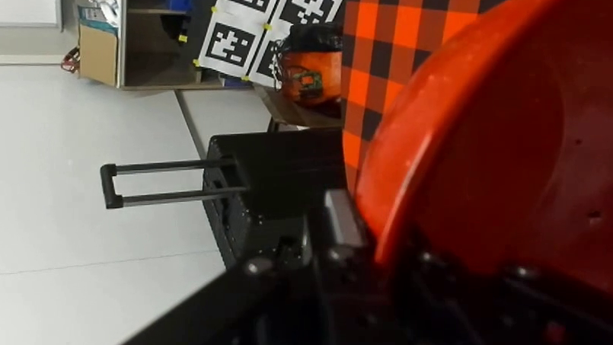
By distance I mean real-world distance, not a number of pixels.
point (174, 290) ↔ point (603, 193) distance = 5.6 feet
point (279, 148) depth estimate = 6.5 feet
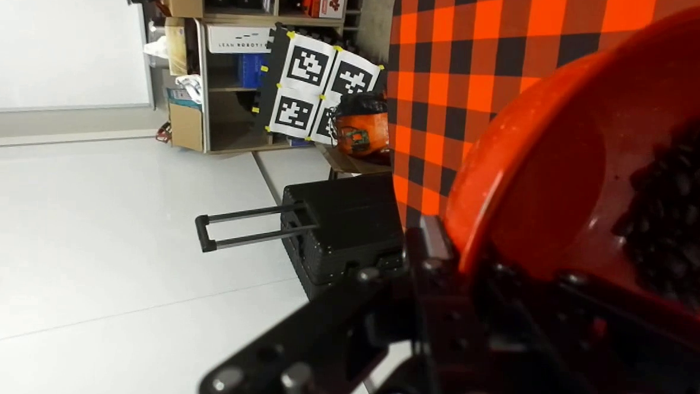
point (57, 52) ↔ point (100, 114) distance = 1.3 feet
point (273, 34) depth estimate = 6.9 feet
